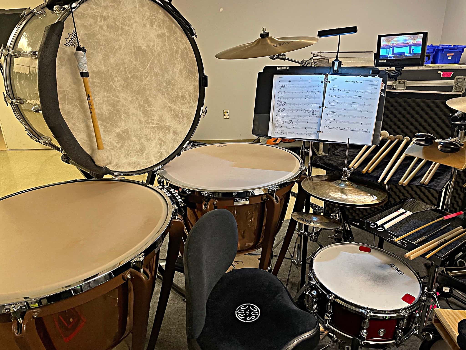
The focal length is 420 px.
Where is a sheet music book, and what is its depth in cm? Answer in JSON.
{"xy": [325, 108], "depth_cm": 193.7}
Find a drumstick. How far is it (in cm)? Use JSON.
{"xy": [84, 72], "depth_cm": 150.6}
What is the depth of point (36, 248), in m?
1.301
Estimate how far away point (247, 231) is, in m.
1.838
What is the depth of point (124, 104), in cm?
167.9
